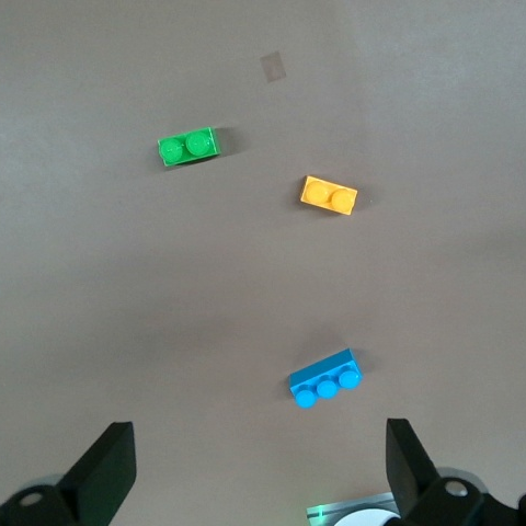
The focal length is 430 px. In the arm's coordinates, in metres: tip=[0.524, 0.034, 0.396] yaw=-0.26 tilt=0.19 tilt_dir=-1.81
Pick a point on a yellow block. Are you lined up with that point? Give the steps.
Yellow block: at (323, 194)
Where the gripper would land: (279, 231)
Offset right in the image ≈ 0.054 m
Offset up in the image ≈ 0.052 m
Image right, in the arm's axes = (cos(yaw), sin(yaw)) = (cos(-0.26), sin(-0.26)) = (0.966, -0.257)
Image up, in the arm's axes = (-sin(yaw), cos(yaw)) = (0.257, 0.966)
Move = offset right × image right + offset up × image up = 0.054 × (0.966, -0.257) + 0.052 × (0.257, 0.966) = (0.066, 0.036) m
Target = tip + move = (0.524, 0.034) + (0.066, 0.036) = (0.590, 0.070) m
Length of the move = √(0.066² + 0.036²) = 0.075 m
Lined up (within 0.02 m)? 0.075 ≥ 0.02, so no
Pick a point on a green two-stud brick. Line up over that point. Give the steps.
Green two-stud brick: at (196, 145)
Where the gripper would land: (279, 231)
Offset right in the image ≈ -0.089 m
Offset up in the image ≈ 0.109 m
Image right, in the arm's axes = (cos(yaw), sin(yaw)) = (cos(-0.26), sin(-0.26)) = (0.966, -0.257)
Image up, in the arm's axes = (-sin(yaw), cos(yaw)) = (0.257, 0.966)
Move = offset right × image right + offset up × image up = -0.089 × (0.966, -0.257) + 0.109 × (0.257, 0.966) = (-0.058, 0.128) m
Target = tip + move = (0.524, 0.034) + (-0.058, 0.128) = (0.466, 0.162) m
Length of the move = √((-0.058)² + 0.128²) = 0.141 m
Lined up to begin with (within 0.02 m)? 0.141 ≥ 0.02, so no
